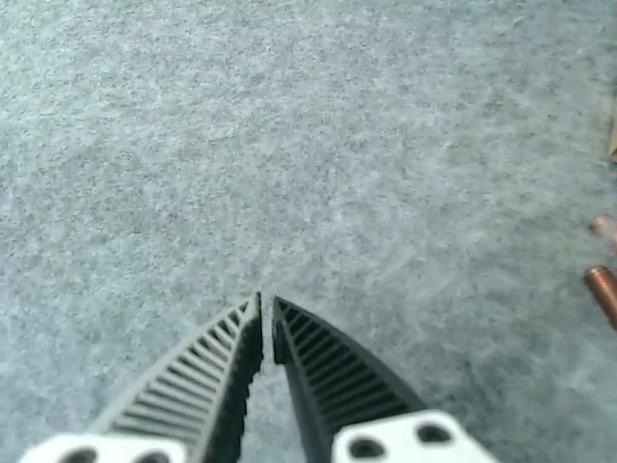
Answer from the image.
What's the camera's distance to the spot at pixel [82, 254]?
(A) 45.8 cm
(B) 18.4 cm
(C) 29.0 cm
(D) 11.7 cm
(B) 18.4 cm
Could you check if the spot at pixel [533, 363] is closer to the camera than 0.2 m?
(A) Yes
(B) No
(A) Yes
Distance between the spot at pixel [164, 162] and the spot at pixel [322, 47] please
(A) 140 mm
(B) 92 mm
(B) 92 mm
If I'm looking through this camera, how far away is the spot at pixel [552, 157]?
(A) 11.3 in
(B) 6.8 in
(B) 6.8 in
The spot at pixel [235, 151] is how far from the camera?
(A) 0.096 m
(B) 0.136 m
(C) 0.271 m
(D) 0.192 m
(D) 0.192 m
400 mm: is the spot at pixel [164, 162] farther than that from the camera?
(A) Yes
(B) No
(B) No
